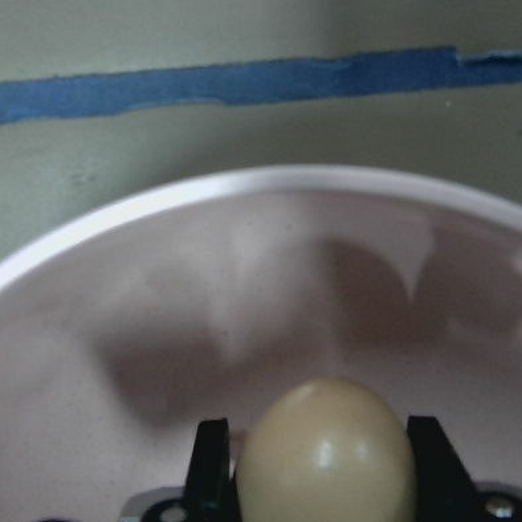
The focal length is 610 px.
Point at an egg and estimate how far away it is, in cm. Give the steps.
Pixel: (325, 469)
Edge pixels: (236, 465), (414, 465)
Size in pixels = 414 - 236 = 178 px
Real size ~ 3.9 cm
Depth = focal length * real size / size in pixels = 610 * 3.9 / 178 = 13.4 cm
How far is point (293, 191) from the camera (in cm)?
15.0
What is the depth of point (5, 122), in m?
0.148
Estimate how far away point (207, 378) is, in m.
0.158
